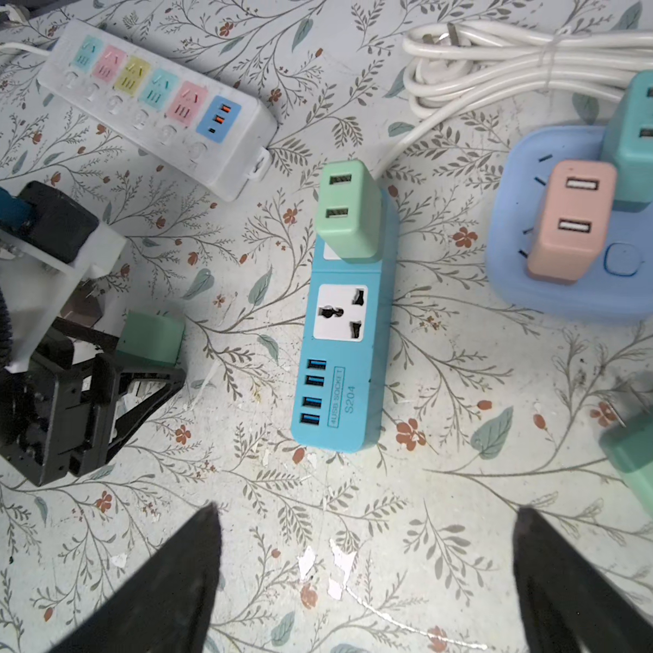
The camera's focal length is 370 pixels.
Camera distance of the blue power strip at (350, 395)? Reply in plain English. Roughly 8.6 inches from the viewpoint.
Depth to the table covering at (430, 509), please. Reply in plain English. 8.7 inches from the camera.
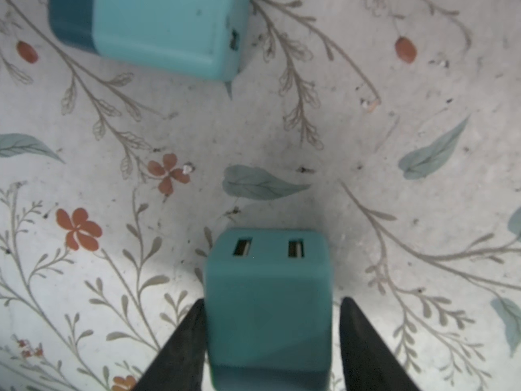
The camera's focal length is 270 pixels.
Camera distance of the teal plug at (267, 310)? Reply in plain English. Roughly 3.2 inches from the viewpoint.
